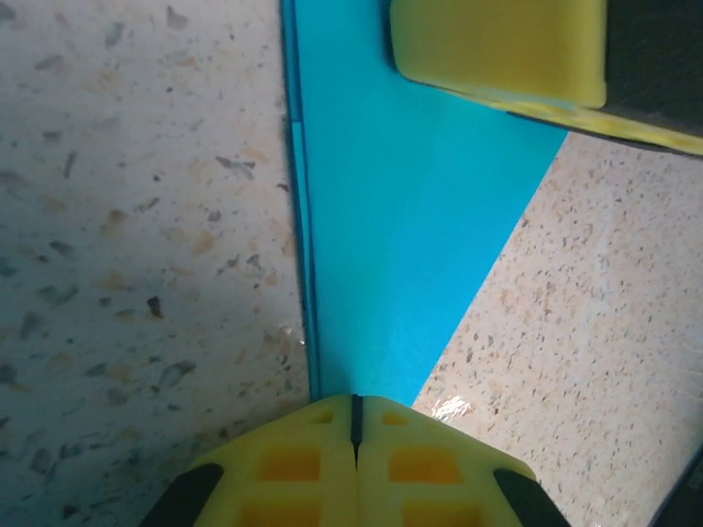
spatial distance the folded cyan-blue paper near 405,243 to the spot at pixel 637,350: 173 millimetres
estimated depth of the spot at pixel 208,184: 69 millimetres
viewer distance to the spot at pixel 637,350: 206 millimetres
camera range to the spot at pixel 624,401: 206 millimetres
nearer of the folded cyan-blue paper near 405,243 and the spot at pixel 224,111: the spot at pixel 224,111
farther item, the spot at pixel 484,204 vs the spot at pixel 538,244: the spot at pixel 538,244
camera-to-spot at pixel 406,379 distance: 106 millimetres
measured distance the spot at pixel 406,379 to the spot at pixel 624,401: 160 millimetres
